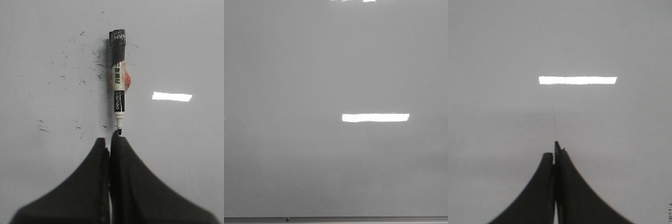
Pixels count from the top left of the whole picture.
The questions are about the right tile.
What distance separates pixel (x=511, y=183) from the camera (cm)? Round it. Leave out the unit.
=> 32
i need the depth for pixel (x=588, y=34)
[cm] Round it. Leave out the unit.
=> 31
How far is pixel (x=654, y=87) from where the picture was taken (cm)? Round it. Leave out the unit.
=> 31
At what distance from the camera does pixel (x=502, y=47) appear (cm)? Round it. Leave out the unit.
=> 31
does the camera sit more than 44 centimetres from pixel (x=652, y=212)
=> no
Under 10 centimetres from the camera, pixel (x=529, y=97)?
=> no
